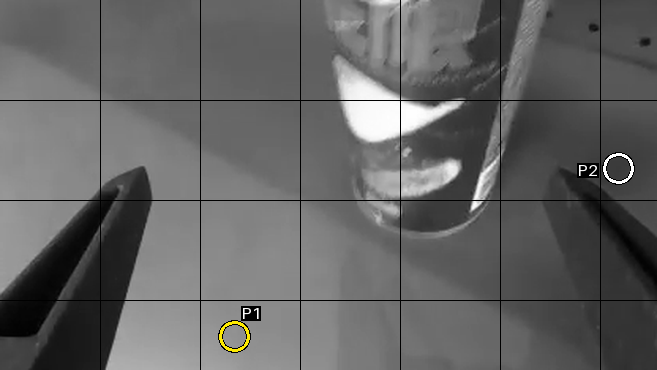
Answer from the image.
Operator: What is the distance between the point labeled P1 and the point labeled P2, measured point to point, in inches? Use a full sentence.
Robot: Measured point to point, the point labeled P1 and the point labeled P2 are 7.7 in apart.
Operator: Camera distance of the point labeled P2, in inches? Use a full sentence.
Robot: The point labeled P2 has a depth from the camera of 10.1 in.
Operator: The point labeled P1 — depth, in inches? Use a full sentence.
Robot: The camera sees the point labeled P1 at a depth of 9.0 in.
